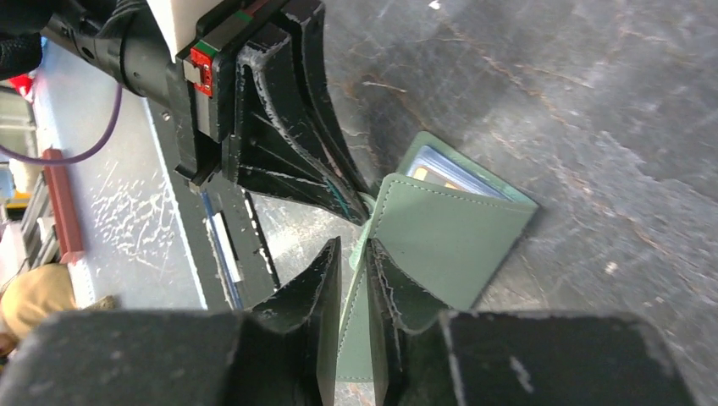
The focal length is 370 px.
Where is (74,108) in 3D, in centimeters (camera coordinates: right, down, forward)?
(-47.1, -15.9, 60.3)

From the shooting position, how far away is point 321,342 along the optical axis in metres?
0.070

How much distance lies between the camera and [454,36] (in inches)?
7.83

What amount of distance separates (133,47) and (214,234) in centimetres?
23.1

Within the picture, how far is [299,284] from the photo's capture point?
0.094 meters

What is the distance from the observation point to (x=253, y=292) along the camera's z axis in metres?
0.331

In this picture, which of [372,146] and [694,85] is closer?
[694,85]

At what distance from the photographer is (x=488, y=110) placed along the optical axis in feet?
0.626

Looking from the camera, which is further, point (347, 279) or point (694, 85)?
point (347, 279)

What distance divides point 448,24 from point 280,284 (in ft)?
0.750

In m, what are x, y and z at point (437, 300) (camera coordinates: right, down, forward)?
(0.019, 0.022, 0.085)

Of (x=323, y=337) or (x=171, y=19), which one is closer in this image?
(x=323, y=337)

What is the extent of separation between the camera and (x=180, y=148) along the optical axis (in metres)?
0.178

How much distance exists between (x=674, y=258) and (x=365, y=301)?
0.422 feet

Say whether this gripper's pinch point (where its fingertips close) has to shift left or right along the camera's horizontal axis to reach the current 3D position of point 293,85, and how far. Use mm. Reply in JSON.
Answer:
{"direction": "left", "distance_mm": 26}

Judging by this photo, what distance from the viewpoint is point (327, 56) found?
0.257 meters

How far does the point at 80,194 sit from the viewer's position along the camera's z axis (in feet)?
1.994

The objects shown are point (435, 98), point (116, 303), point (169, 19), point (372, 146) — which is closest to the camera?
point (169, 19)

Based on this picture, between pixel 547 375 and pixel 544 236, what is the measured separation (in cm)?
16.7

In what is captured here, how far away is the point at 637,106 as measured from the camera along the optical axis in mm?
152

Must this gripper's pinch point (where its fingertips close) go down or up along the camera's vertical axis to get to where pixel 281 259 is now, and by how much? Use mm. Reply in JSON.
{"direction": "down", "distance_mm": 29}

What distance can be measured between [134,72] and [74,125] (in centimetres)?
58.9

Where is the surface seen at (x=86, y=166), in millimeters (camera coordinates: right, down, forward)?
(-431, -61, 578)

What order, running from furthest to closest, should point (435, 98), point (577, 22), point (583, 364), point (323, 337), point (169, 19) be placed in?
point (435, 98) → point (577, 22) → point (169, 19) → point (323, 337) → point (583, 364)

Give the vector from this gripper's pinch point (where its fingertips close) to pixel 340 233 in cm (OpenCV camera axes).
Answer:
(-1.0, 0.4, 11.1)

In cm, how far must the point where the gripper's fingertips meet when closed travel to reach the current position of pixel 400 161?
8.8

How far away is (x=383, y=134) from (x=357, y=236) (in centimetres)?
7.1
